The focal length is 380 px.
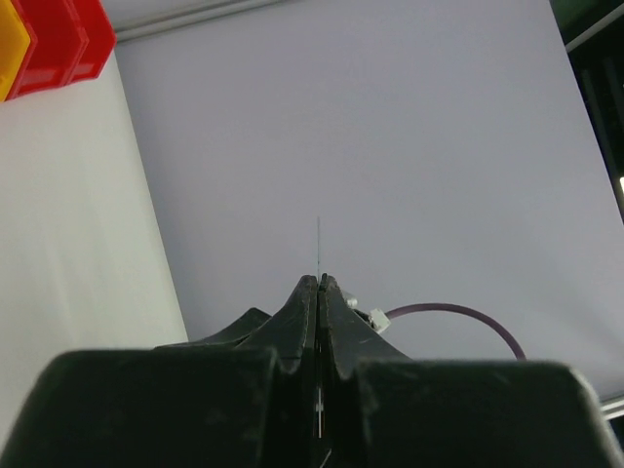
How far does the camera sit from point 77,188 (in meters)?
0.472

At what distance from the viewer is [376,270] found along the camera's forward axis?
787 millimetres

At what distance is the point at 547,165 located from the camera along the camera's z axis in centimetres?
80.4

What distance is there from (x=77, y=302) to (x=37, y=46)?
281mm

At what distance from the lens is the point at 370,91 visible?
0.799 metres

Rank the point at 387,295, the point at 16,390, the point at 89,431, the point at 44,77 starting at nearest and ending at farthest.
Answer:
the point at 89,431, the point at 16,390, the point at 44,77, the point at 387,295

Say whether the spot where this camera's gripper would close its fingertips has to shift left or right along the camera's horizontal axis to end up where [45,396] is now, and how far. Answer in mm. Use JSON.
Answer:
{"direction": "left", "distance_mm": 24}

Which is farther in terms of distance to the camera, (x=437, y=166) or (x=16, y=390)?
(x=437, y=166)

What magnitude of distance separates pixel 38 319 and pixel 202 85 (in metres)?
0.591

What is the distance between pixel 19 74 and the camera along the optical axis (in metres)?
0.327

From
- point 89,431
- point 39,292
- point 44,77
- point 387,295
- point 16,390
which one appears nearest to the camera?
point 89,431

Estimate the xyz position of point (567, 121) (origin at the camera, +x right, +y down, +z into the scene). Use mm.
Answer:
(539, -243, 809)

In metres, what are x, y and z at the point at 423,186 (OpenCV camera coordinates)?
(0.223, -0.100, 0.795)

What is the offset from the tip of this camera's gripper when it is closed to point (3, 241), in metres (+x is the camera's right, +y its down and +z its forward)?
(-0.276, -0.013, 0.181)

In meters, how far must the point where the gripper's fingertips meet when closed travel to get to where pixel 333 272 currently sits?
0.639

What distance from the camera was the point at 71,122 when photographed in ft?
1.652

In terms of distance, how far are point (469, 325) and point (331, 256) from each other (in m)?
0.316

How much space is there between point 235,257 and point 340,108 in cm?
37.9

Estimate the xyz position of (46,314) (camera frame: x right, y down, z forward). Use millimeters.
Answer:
(-257, 76, 357)

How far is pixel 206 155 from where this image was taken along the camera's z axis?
0.784 m

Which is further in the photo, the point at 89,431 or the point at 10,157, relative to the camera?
the point at 10,157

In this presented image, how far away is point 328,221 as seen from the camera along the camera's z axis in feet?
2.583

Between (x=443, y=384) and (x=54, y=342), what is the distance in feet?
1.398

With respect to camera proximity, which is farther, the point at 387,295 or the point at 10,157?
the point at 387,295

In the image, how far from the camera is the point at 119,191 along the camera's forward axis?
59.3 cm

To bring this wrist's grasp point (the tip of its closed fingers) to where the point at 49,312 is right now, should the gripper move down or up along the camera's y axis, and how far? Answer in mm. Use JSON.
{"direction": "down", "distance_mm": 56}

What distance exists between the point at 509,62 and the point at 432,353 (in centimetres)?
63.9
